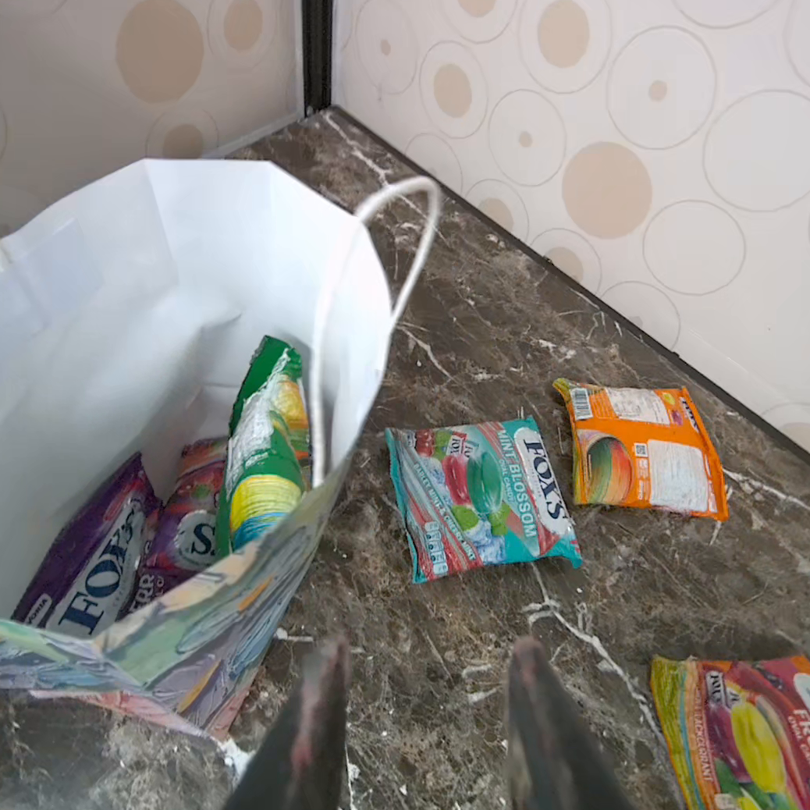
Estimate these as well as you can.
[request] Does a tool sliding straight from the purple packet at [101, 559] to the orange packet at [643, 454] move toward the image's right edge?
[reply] yes
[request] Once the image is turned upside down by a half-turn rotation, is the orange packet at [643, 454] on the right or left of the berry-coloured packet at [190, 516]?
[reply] left
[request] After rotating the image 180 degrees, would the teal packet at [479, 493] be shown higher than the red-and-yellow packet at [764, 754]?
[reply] no
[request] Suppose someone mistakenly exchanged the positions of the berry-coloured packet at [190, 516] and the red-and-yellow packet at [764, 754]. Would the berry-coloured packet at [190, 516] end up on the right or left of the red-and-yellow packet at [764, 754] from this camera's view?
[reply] right
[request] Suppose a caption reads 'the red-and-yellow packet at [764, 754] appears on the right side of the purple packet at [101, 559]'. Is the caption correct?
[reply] yes
